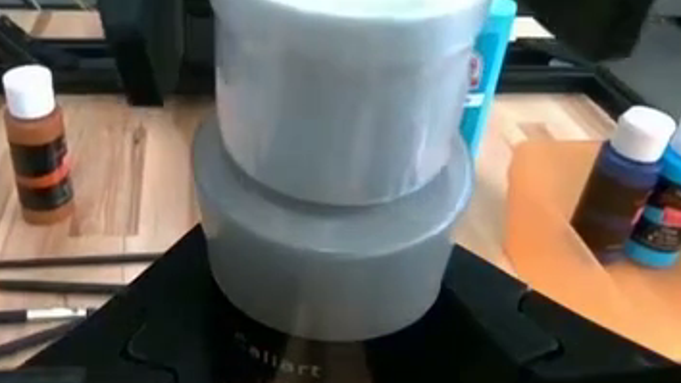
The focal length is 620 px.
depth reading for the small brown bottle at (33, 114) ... 0.36 meters.
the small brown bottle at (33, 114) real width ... 0.03 meters.
